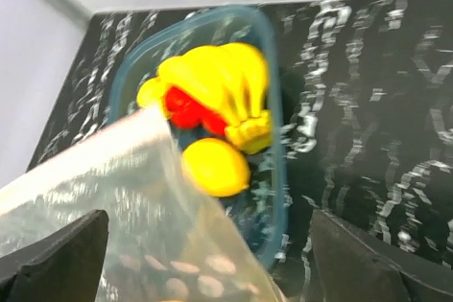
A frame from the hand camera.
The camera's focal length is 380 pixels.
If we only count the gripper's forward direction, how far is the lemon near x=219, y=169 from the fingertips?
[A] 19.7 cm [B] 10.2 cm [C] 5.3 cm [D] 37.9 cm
[A] 19.7 cm
